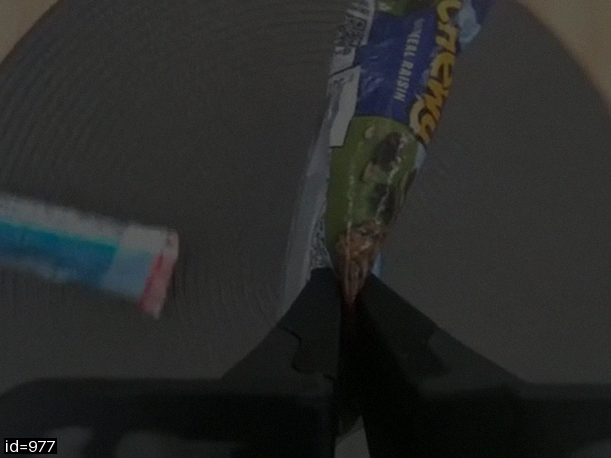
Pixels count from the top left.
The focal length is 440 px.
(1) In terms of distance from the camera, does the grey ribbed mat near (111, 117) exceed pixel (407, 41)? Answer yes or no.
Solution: yes
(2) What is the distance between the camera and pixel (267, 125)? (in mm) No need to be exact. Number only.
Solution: 217
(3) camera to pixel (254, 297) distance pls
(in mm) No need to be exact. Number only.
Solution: 213
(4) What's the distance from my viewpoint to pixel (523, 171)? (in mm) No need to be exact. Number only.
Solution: 236
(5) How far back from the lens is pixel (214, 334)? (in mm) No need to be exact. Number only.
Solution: 209
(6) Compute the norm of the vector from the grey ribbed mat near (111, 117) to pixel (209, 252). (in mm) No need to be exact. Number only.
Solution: 79
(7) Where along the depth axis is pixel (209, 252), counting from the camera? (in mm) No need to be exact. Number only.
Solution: 210
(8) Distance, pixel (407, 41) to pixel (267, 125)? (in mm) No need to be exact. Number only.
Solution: 125
